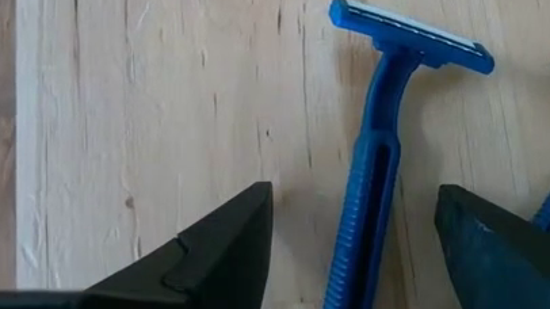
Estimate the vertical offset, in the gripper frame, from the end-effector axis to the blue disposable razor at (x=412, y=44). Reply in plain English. The gripper should go 4.0 cm up.
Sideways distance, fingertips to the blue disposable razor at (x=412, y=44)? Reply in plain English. 1.3 cm to the right, more or less.
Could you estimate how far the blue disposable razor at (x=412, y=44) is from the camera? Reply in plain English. It's about 10.5 cm away.
